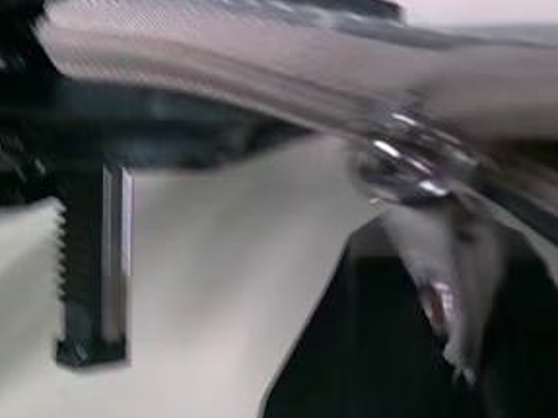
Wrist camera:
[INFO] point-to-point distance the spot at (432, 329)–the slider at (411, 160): 1.6 centimetres
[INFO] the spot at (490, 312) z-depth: 6.6 centimetres
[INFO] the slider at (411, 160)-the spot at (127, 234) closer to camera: the slider at (411, 160)
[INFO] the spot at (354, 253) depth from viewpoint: 7.1 centimetres
